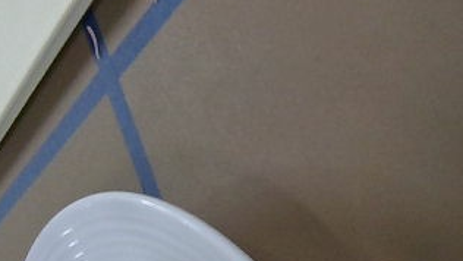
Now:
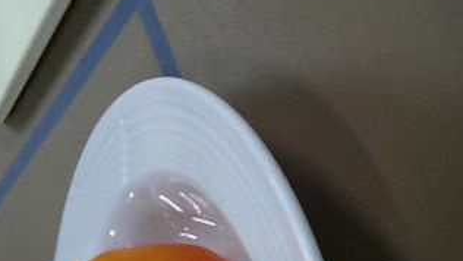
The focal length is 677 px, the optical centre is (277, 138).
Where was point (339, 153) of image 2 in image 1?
[303, 256]
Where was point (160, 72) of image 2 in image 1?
[129, 156]
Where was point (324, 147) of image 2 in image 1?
[289, 249]
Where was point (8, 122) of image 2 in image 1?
out of view
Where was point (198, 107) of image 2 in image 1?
[165, 217]
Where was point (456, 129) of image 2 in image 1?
[415, 247]
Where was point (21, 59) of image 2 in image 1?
out of view
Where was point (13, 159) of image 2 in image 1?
out of view
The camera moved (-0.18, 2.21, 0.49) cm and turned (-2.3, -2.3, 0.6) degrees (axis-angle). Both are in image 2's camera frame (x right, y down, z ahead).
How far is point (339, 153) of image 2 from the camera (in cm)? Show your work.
Match in image 1: (303, 256)
Lens distortion: small
Without the rotation = (303, 256) rotated by (2.3, 2.3, -0.6) degrees = (331, 228)
Shift in y = 228 - 153 = 75 px
Pixels from centre = 228 - 138 = 90 px
Depth = (focal length * move down - pixels from centre * move ahead) / shift = (677 * 2.21 - 90 * 0.49) / 75 = (1496.17 - 44.1) / 75 = 1452.07 / 75 = 19.4 cm
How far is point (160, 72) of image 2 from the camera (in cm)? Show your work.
Match in image 1: (129, 156)
Lens distortion: small
Without the rotation = (129, 156) rotated by (2.3, 2.3, -0.6) degrees = (157, 130)
Shift in y = 130 - 72 = 58 px
Pixels from centre = 130 - 138 = -8 px
Depth = (focal length * move down - pixels from centre * move ahead) / shift = (677 * 2.21 - (-8) * 0.49) / 58 = (1496.17 - (-3.92)) / 58 = 1500.09 / 58 = 25.9 cm
